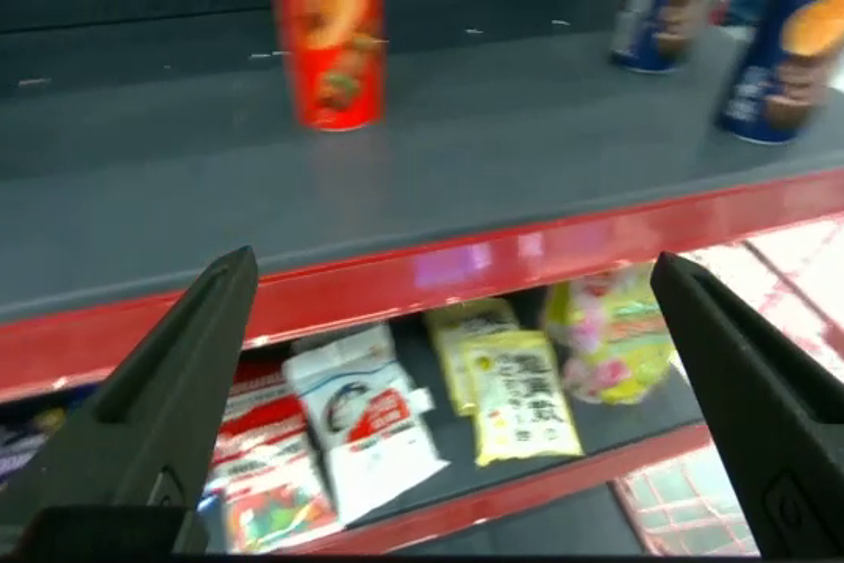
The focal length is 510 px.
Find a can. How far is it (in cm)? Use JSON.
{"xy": [776, 88], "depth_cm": 36.4}
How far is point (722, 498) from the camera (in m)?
1.01
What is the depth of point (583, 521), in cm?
97.6
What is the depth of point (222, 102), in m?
0.44
